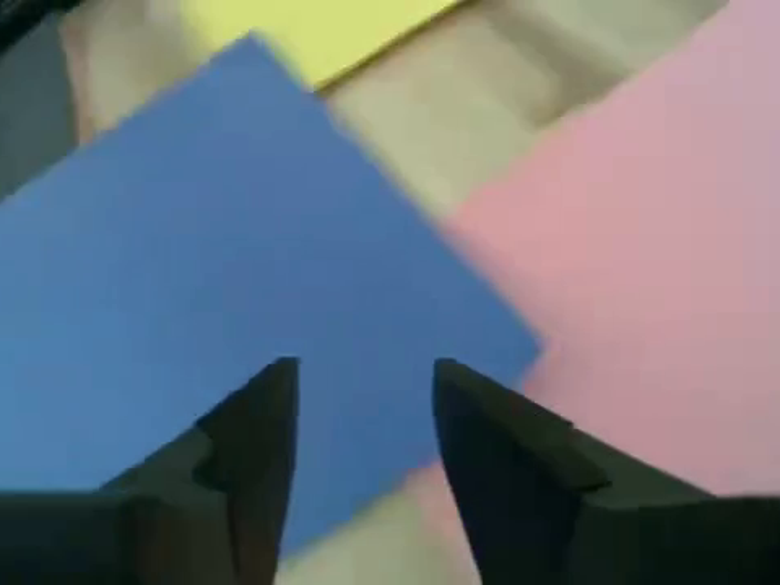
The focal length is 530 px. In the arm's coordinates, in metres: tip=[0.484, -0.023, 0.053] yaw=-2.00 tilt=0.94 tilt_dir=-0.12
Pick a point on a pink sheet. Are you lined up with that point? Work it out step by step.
Pink sheet: at (657, 234)
Where the gripper would land, going straight down: (438, 451)
Gap right in the picture ≈ 0.075 m
Gap up in the picture ≈ 0.061 m
Picture right, in the arm's axes = (cos(yaw), sin(yaw)) = (cos(-2.00), sin(-2.00)) = (-0.416, -0.909)
Picture up, in the arm's axes = (-sin(yaw), cos(yaw)) = (0.909, -0.416)
Move = gap right · picture right + gap up · picture up = 0.075 · (-0.416, -0.909) + 0.061 · (0.909, -0.416) = (0.024, -0.094) m
Target = tip + move = (0.484, -0.023) + (0.024, -0.094) = (0.508, -0.117) m
Length of the move = √(0.024² + (-0.094)²) = 0.097 m
Lined up (within 0.02 m)? 0.097 ≥ 0.02, so no
